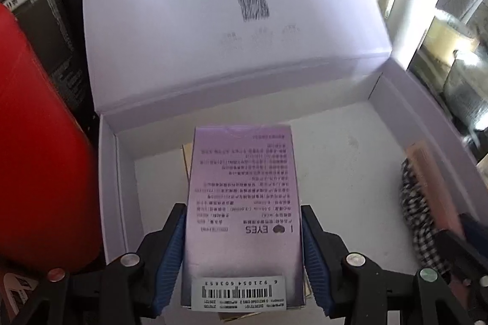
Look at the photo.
> Tell me the distance from the camera to the purple carton at (243,216).
[a] 7.6 centimetres
[b] 11.1 centimetres
[b] 11.1 centimetres
> Would the purple carton at (243,216) make it through a 12 centimetres-wide passage?
[a] No
[b] Yes
[b] Yes
